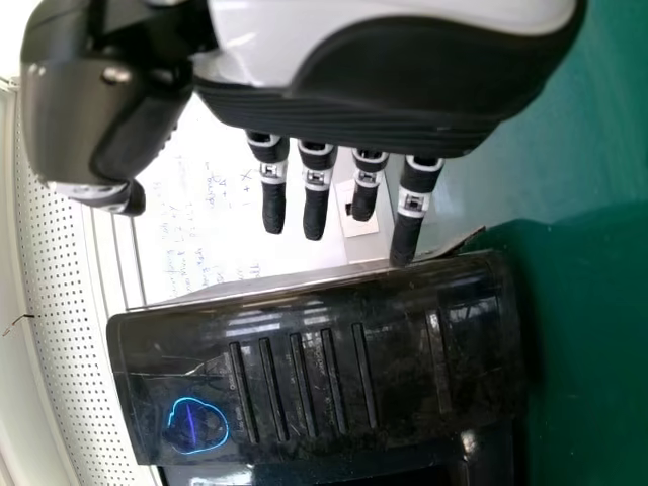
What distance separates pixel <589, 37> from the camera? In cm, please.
12.0 cm
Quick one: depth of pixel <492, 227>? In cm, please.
25.7 cm
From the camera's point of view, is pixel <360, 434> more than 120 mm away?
yes
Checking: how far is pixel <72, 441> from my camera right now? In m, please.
0.637 m
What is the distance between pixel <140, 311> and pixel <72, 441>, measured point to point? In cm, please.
81.0 cm
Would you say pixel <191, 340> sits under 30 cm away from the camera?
yes
